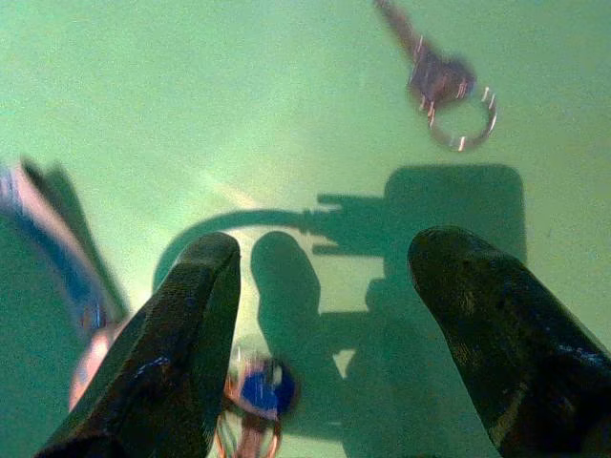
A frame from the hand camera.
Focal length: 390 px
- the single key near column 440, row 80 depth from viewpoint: 13 centimeters
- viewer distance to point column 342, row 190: 13 centimeters
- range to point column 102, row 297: 13 centimeters
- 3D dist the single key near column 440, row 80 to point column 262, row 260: 8 centimeters
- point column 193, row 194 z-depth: 13 centimeters
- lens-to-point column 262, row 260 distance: 13 centimeters
